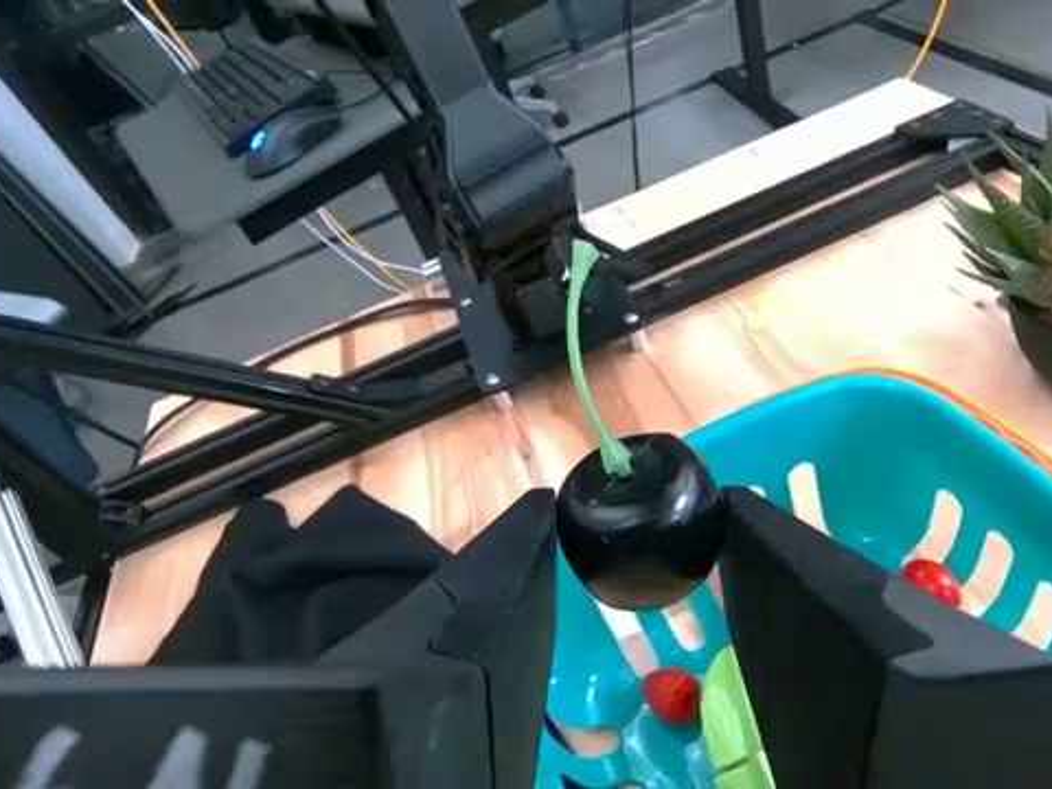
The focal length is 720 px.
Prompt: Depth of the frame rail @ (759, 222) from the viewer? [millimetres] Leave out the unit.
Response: 566

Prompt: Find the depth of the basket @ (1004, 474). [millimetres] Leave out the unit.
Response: 273

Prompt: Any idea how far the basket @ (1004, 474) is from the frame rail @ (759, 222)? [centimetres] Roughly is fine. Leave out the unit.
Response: 34

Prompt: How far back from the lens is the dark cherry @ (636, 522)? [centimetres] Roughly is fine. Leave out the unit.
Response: 9

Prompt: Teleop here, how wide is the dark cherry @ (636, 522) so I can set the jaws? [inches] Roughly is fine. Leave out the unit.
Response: 1

